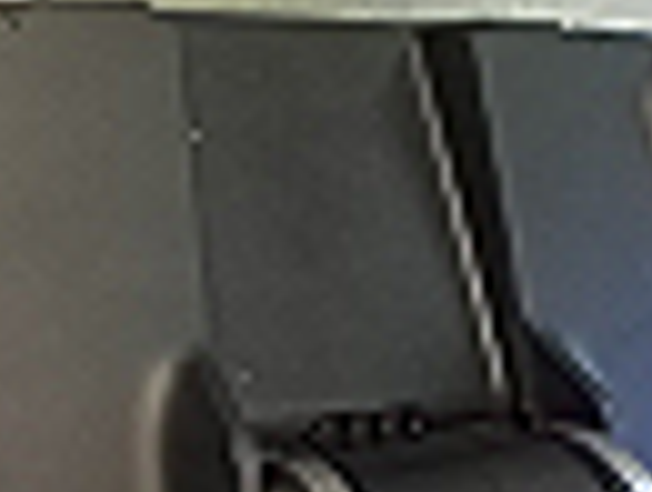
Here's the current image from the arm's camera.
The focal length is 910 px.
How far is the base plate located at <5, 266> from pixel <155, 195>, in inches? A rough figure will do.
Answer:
roughly 3 inches
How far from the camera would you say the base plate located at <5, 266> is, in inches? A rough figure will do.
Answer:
roughly 17 inches
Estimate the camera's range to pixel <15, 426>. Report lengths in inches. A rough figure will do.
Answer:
roughly 16 inches
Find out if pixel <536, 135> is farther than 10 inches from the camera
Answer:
yep
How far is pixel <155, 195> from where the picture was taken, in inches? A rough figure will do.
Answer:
roughly 18 inches
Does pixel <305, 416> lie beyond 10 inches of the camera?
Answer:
yep
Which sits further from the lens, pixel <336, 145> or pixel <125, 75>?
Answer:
pixel <336, 145>
